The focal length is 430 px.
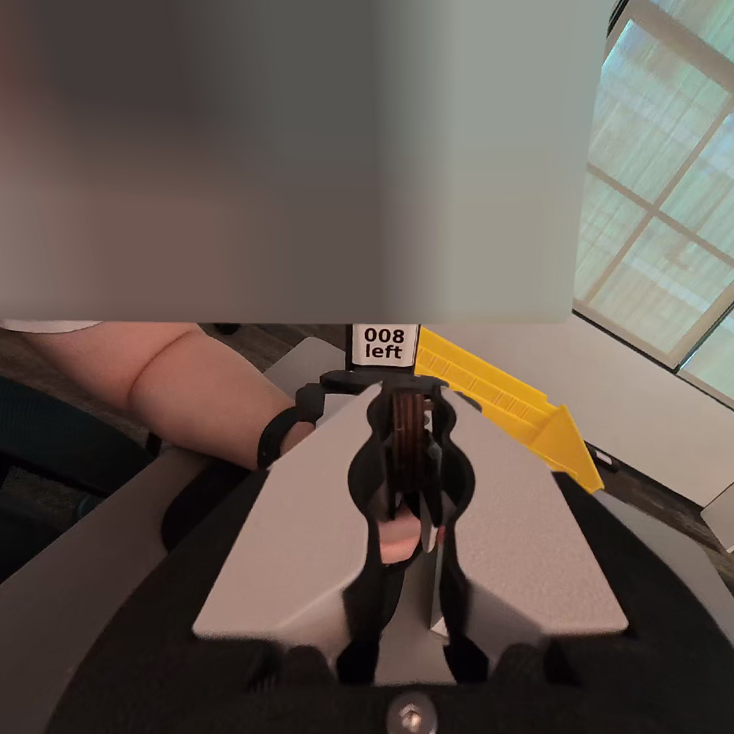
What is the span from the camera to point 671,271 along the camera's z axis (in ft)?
8.336

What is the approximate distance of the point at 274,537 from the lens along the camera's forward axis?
0.078 m

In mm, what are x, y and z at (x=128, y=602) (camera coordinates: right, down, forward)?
(-37, 38, 68)

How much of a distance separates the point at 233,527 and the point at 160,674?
0.088 feet

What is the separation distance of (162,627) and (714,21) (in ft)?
10.817

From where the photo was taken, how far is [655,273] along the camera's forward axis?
256.4cm

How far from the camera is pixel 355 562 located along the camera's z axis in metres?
0.071

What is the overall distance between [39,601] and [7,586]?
0.74 inches

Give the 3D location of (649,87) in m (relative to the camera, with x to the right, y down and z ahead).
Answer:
(1.531, -1.468, 2.340)

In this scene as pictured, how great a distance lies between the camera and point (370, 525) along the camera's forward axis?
7.8 cm

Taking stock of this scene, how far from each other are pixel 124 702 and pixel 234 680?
14 millimetres

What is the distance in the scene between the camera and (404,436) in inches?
4.97

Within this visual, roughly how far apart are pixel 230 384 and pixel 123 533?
0.131 m

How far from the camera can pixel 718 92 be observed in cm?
226.7

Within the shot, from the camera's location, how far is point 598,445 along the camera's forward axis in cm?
291.2

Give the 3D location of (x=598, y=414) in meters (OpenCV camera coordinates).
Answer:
(1.668, 0.360, 2.842)

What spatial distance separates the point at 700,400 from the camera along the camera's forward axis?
265.5 cm
